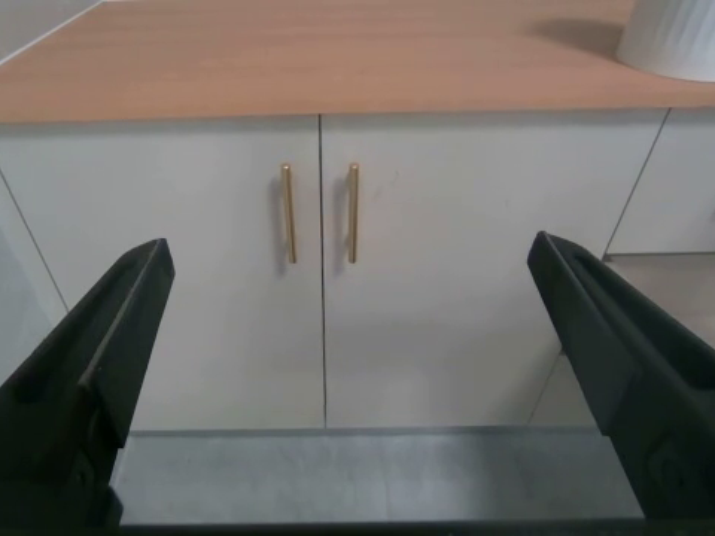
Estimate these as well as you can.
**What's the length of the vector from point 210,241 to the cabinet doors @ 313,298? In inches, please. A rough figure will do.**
7

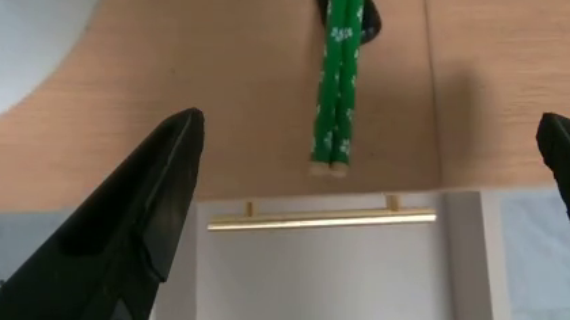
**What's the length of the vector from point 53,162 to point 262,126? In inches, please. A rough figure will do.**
3

